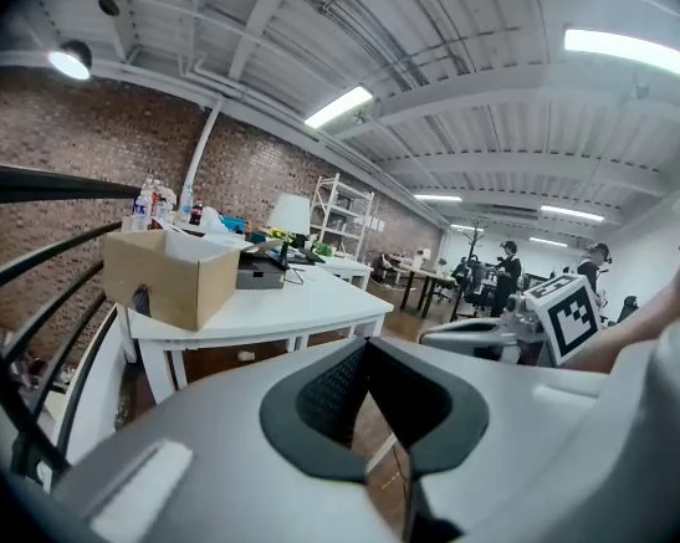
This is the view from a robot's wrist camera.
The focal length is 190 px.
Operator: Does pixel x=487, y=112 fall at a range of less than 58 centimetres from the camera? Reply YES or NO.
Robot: NO.
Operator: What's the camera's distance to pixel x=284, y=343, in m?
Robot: Close to 1.567 metres.
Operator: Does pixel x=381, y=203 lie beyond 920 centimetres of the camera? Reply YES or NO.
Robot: NO.
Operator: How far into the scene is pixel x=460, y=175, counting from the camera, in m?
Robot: Roughly 3.411 metres from the viewpoint.
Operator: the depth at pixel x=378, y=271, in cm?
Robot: I'd estimate 542.2 centimetres.
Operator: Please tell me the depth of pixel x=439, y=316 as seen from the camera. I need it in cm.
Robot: Estimated at 313.1 centimetres.
